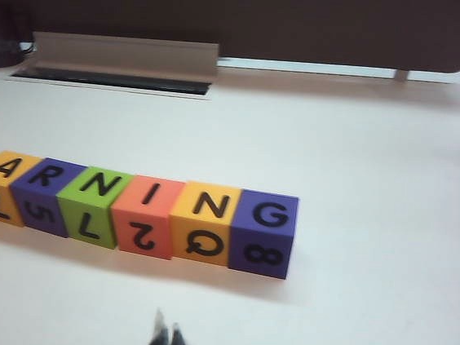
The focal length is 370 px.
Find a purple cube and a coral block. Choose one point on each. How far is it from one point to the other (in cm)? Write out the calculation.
Purple cube: pixel (265, 218), depth: about 29.9 cm
Coral block: pixel (142, 208), depth: about 30.8 cm
Offset across the image: about 10.1 cm
Depth offset = 30.8 - 29.9 = 0.9 cm
Straight-line distance = sqrt(offset across the image^2 + depth offset^2) = sqrt(10.1^2 + 0.9^2) = 10.1 cm
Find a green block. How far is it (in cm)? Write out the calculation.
Position in the image: (86, 199)
Opposite edges: (81, 240), (98, 168)
Span in the image = sqrt((98 - 81)^2 + (240 - 168)^2) = 74 px
Real span: about 6.9 cm
Distance = focal length * real span / span in the image = 370 * 6.9 / 74 = 34.5 cm
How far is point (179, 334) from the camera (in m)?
0.272
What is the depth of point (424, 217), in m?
0.373
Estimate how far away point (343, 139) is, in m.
0.493
